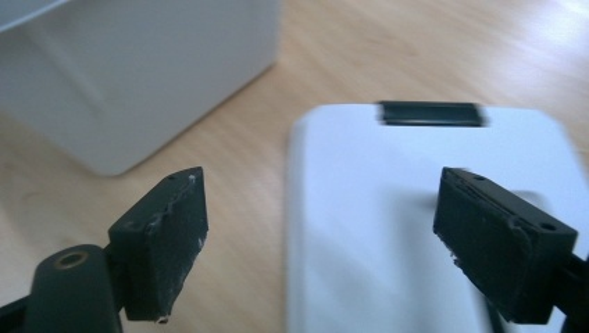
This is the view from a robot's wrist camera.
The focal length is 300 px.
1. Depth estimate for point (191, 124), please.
21.1 centimetres.
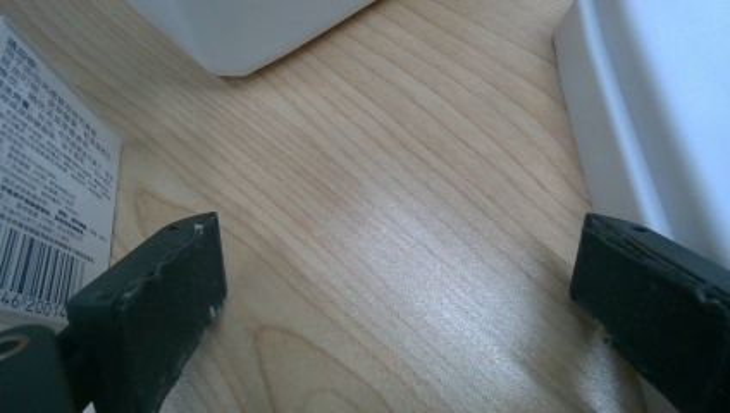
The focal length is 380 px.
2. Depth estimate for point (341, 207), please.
11.0 centimetres.
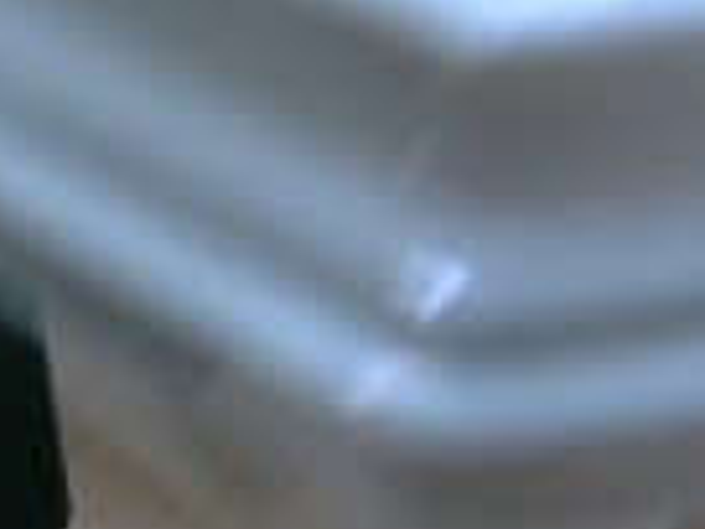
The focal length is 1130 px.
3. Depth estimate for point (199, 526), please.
18.1 centimetres.
